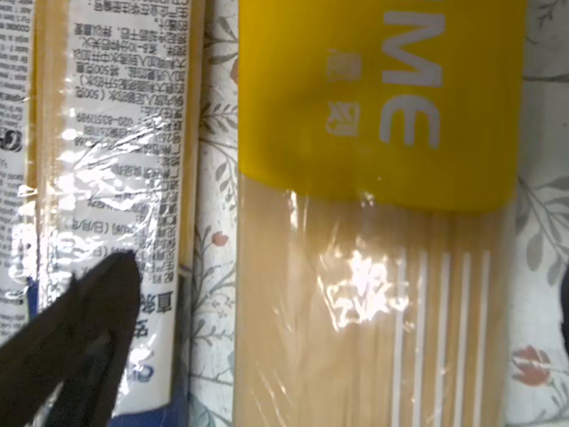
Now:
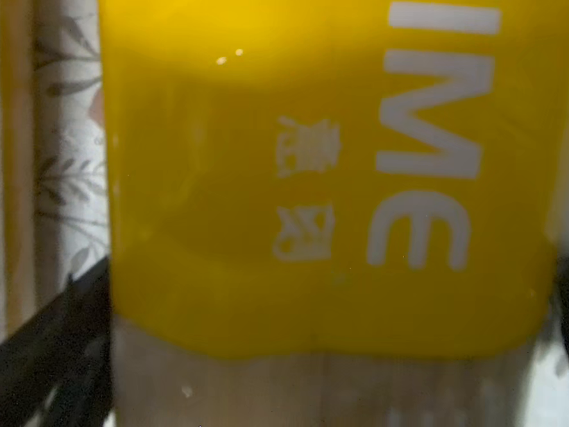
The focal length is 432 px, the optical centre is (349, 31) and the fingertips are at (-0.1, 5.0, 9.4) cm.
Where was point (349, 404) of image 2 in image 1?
[373, 236]
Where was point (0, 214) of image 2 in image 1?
[184, 125]
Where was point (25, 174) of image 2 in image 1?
[196, 108]
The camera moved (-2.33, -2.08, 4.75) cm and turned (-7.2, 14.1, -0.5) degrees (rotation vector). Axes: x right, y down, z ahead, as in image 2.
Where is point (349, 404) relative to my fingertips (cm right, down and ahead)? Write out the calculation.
In image 1: (373, 236)
Lens distortion: small
Without the rotation = (373, 236) rotated by (7.2, -14.1, 0.5) degrees = (265, 175)
Disparity in y = 175 - 404 = -229 px
Pixels from centre = 175 - 31 = 144 px
Depth = (focal length × move down - pixels from centre × move ahead) / disparity = (432 × (-2.08) - 144 × 4.75) / (-229) = (-898.56 - 684) / (-229) = -1582.56 / (-229) = 6.9 cm
Right of the camera ≈ 0.0 cm
Down from the camera ≈ 5.6 cm
From the fingertips = (right, down, depth) - fingertips = (0.0, 5.6, 6.9) - (-0.1, 5.0, 9.4) = (0.1, 0.6, -2.5) cm
Between the fingers? maybe
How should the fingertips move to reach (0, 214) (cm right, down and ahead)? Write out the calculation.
In image 1: (184, 125)
Lens distortion: small
Without the rotation = (184, 125) rotated by (7.2, -14.1, 0.5) degrees = (51, 76)
Disparity in y = 76 - 214 = -138 px
Pixels from centre = 76 - 31 = 45 px
Depth = (focal length × move down - pixels from centre × move ahead) / disparity = (432 × (-2.08) - 45 × 4.75) / (-138) = (-898.56 - 213.75) / (-138) = -1112.31 / (-138) = 8.1 cm
Right of the camera ≈ -6.5 cm
Down from the camera ≈ 3.2 cm
From the fingertips = (right, down, depth) - fingertips = (-6.5, 3.2, 8.1) - (-0.1, 5.0, 9.4) = (-6.4, -1.8, -1.3) cm
Between the fingers? no
